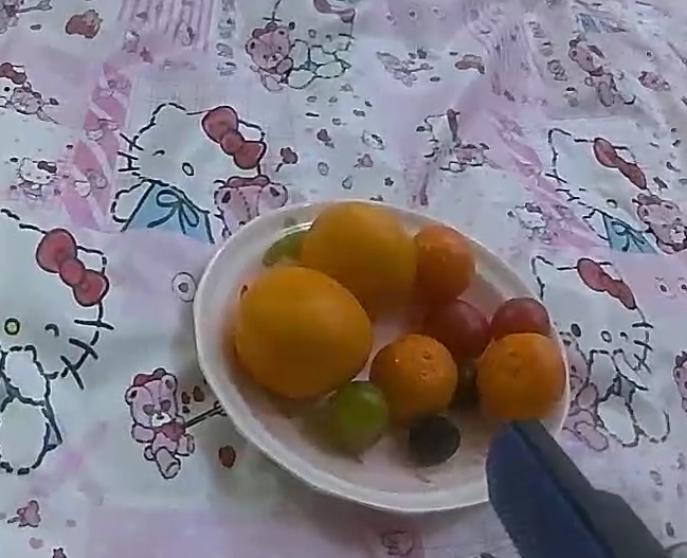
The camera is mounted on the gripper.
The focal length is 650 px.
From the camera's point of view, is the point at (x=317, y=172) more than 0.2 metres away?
yes
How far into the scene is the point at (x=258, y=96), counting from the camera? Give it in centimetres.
Somewhere near 46.5 centimetres.
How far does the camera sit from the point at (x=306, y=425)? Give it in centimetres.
Around 30.1 centimetres.
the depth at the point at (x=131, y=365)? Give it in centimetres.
The camera is 28.4 centimetres from the point at (x=131, y=365).
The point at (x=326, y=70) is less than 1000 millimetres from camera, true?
yes
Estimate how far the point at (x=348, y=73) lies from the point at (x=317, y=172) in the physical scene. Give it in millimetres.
I'd say 123 millimetres.
